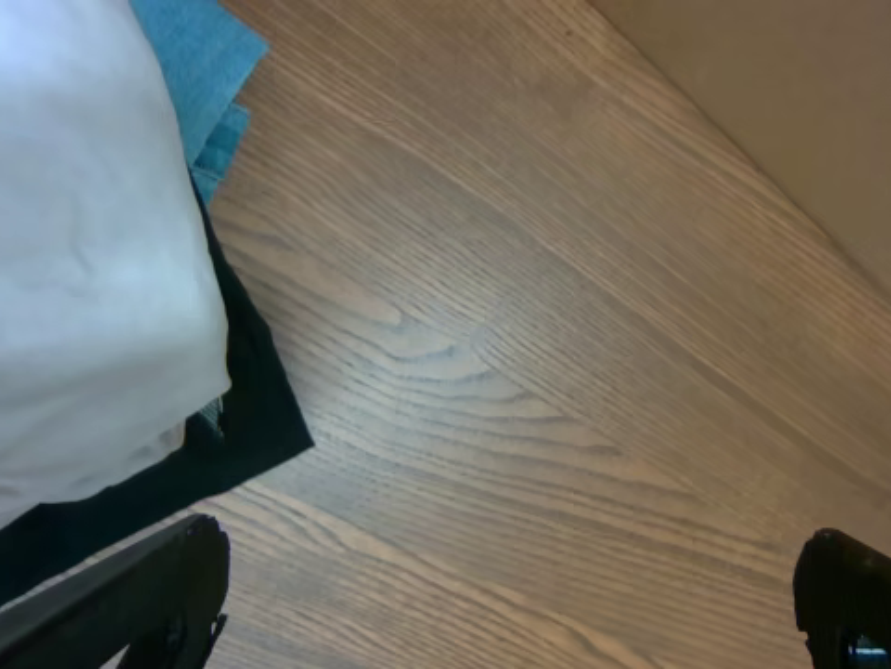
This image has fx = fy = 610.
Could you estimate how far the black garment seen at 58,532 is from the fingertips of the gripper? Answer: Around 27 centimeters to the black garment seen at 58,532.
Determine if the white garment seen at 75,314 is positioned left of the end effector. (Y/N) Answer: Y
How far forward is the white garment seen at 75,314, measured from the fingertips along where the gripper points? Answer: The white garment seen at 75,314: 11 centimeters.
